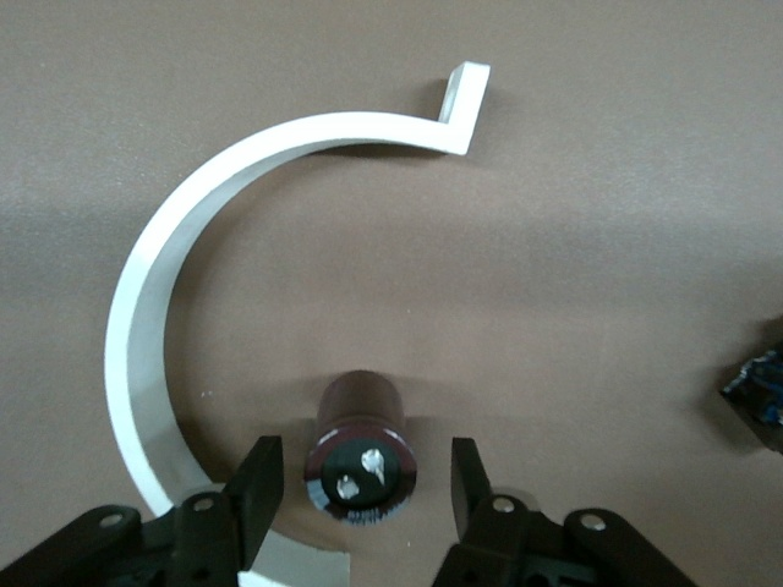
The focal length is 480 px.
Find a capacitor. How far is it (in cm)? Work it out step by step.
Position in the image: (360, 470)
Opposite edges: (315, 437), (413, 460)
Size in the image = sqrt((413 - 315)^2 + (460 - 437)^2) = 101 px
Physical size: about 2.7 cm
Distance = focal length * physical size / size in the image = 480 * 2.7 / 101 = 12.8 cm
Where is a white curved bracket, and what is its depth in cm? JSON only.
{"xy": [166, 473], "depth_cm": 14.7}
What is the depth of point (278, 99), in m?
0.151
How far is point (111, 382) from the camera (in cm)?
13.9
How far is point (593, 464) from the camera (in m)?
0.178
